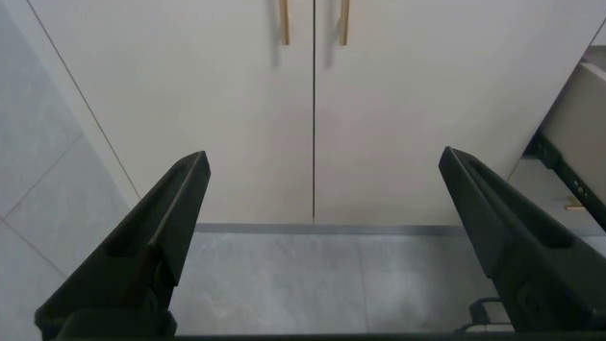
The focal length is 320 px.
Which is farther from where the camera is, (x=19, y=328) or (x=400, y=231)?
(x=400, y=231)

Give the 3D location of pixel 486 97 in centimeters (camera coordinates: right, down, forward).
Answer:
(31.6, -12.6, 53.8)

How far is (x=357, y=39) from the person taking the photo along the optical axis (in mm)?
473

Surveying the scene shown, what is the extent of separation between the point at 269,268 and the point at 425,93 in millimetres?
594

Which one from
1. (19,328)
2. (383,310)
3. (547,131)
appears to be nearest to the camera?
(19,328)

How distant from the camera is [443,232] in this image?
0.909 metres

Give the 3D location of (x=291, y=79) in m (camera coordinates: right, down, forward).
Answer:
(-0.019, -0.152, 0.521)

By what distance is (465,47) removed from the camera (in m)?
0.479

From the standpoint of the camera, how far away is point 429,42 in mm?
475

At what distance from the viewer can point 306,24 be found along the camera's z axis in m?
0.459

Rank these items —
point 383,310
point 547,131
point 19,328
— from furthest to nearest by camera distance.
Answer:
point 383,310 > point 547,131 > point 19,328

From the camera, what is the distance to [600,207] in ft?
1.522

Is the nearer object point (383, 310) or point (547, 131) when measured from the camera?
point (547, 131)

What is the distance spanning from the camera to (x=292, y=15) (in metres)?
0.453

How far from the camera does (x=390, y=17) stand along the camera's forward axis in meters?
0.450

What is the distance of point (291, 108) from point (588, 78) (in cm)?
47.5

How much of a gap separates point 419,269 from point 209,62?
720mm

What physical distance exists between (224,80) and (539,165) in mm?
652

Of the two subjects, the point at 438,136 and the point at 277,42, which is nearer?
the point at 277,42

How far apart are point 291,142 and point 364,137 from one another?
0.140 metres

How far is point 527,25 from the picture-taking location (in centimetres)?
45.4

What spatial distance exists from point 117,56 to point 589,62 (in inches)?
29.77

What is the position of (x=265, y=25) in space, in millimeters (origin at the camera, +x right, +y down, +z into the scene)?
(-56, -214, 461)
